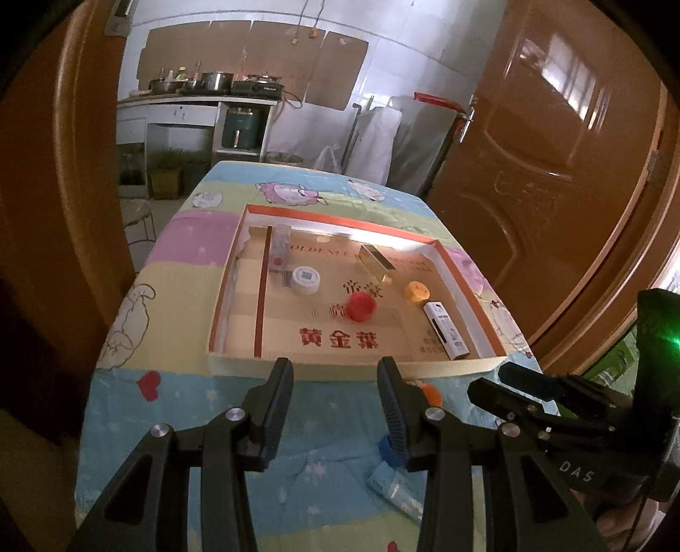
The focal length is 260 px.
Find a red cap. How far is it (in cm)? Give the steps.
Pixel: (361, 306)
Opposite edges: (353, 320), (368, 292)
Size in the image = sqrt((368 - 353)^2 + (320 - 292)^2) = 32 px
Real size: about 3.4 cm
Depth = focal length * real size / size in the image = 260 * 3.4 / 32 = 27.6 cm
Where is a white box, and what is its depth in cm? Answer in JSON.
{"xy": [446, 329], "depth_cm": 27.6}
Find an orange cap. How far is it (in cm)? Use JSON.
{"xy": [417, 291], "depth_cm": 30.5}
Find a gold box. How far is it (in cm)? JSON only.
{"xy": [376, 262], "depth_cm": 31.6}
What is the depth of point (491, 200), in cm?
73.3
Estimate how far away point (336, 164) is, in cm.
127.5
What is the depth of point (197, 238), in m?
0.287
